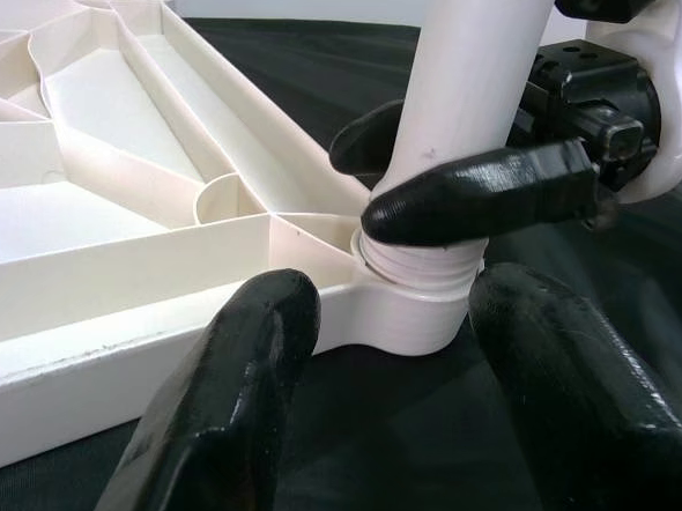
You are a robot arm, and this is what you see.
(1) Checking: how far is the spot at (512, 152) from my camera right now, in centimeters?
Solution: The distance between the lens and the spot at (512, 152) is 10.8 centimeters.
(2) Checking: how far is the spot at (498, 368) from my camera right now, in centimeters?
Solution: The distance between the lens and the spot at (498, 368) is 8.8 centimeters.
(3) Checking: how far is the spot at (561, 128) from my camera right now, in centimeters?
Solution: The distance between the lens and the spot at (561, 128) is 13.8 centimeters.
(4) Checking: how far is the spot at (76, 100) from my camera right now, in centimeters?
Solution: The distance between the lens and the spot at (76, 100) is 23.0 centimeters.
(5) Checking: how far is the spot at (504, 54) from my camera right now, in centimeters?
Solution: The distance between the lens and the spot at (504, 54) is 9.4 centimeters.
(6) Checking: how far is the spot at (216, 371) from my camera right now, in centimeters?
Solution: The distance between the lens and the spot at (216, 371) is 6.3 centimeters.
